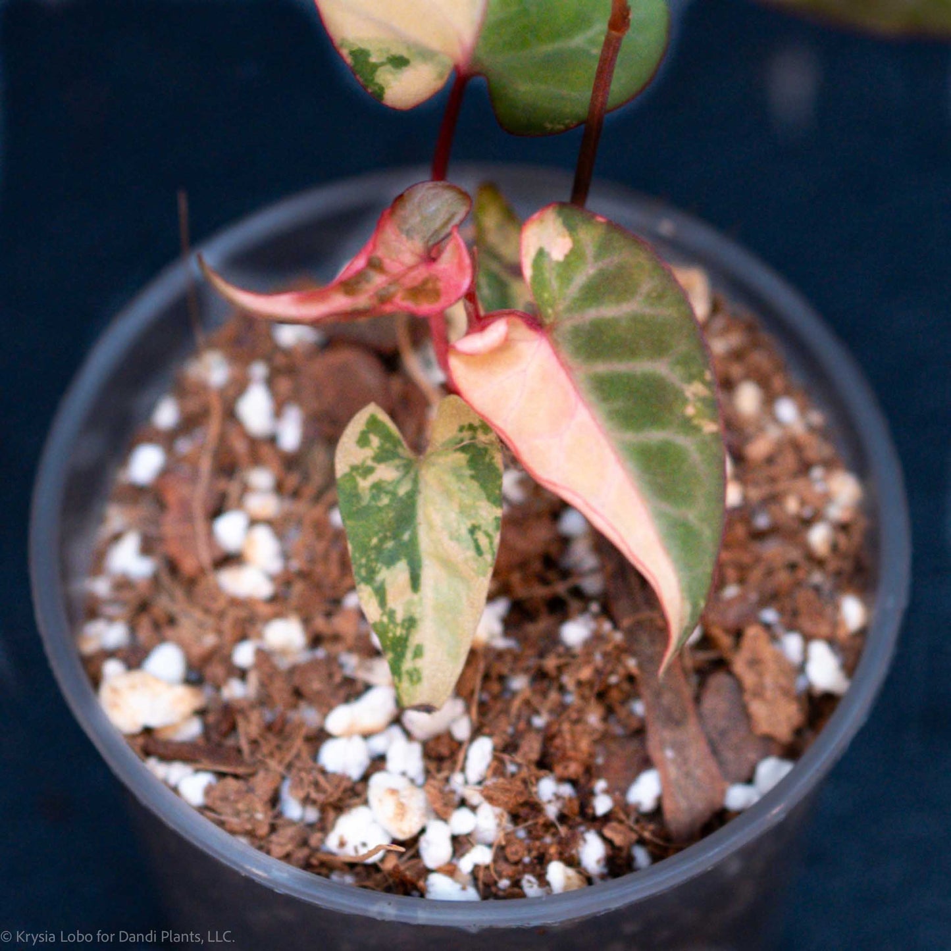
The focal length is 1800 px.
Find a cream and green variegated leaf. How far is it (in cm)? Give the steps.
Position in the image: (609, 399)
Edge pixels: (536, 216), (696, 619)
Span in pixels = sqrt((696 - 536)^2 + (619 - 216)^2) = 434 px
Actual span: about 4.4 cm
Distance from the camera = focal length * actual span / span in pixels = 1800 * 4.4 / 434 = 18.2 cm
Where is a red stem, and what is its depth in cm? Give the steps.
Position in the image: (448, 128)
Edge pixels: (436, 181), (461, 75)
Span in pixels = sqrt((461 - 436)^2 + (181 - 75)^2) = 109 px
Actual span: about 1.2 cm
Distance from the camera = focal length * actual span / span in pixels = 1800 * 1.2 / 109 = 19.8 cm
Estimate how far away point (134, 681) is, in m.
0.217
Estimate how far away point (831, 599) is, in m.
0.228
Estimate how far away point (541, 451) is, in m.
0.179
